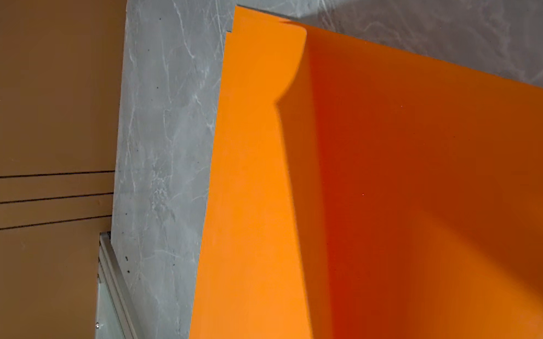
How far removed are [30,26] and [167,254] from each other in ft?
0.985

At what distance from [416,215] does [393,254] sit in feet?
0.062

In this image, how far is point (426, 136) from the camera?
12.7 centimetres

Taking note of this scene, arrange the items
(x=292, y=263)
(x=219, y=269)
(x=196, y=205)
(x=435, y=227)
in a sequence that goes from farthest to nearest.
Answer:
1. (x=196, y=205)
2. (x=219, y=269)
3. (x=292, y=263)
4. (x=435, y=227)

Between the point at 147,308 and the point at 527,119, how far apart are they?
1.392 feet

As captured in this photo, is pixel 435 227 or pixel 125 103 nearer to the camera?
pixel 435 227

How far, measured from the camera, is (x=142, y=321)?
0.447 meters

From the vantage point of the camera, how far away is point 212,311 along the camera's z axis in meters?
0.285

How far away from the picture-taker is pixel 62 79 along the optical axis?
0.498 metres

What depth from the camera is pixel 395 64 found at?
0.137m

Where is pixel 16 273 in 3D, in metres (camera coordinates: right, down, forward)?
(-0.355, 0.137, 0.585)

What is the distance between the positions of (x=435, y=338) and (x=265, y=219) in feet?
0.376

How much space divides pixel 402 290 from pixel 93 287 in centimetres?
63.4

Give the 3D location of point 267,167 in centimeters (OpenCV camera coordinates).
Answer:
(-0.1, -0.1, 21.5)

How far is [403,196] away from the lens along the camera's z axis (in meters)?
0.137

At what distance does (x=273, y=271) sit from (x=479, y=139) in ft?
0.451

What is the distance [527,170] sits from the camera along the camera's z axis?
99 mm

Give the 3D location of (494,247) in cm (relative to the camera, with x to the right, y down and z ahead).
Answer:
(7.1, 2.3, 10.8)

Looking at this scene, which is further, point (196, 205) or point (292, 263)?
point (196, 205)

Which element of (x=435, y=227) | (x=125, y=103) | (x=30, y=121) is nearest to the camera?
(x=435, y=227)

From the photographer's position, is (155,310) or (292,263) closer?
(292,263)

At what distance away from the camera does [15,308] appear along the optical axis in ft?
1.993

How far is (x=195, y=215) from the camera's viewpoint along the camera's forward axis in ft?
1.014
